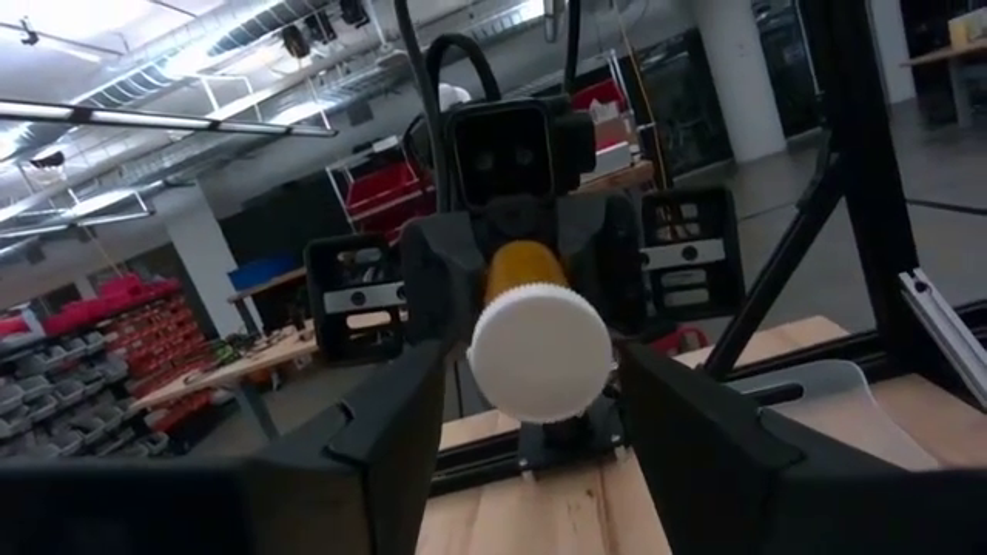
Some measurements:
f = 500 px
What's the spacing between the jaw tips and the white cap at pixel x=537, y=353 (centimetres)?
2.0

